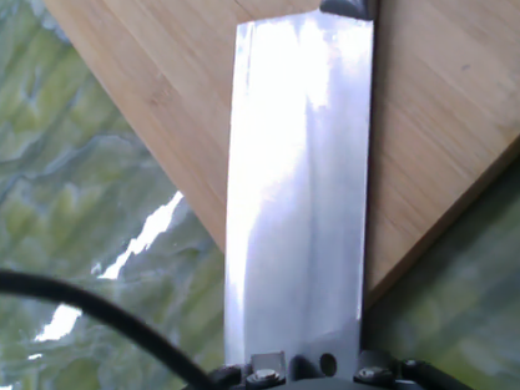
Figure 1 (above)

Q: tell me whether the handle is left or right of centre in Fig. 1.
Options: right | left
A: right
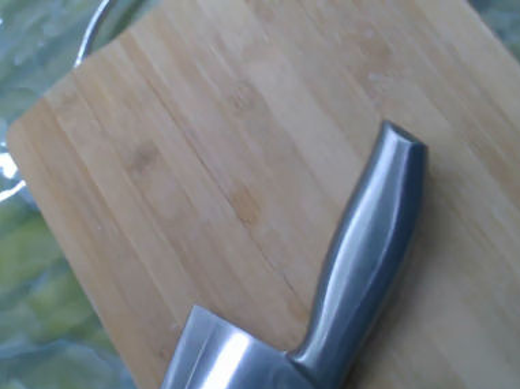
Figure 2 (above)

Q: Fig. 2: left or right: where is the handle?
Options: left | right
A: right
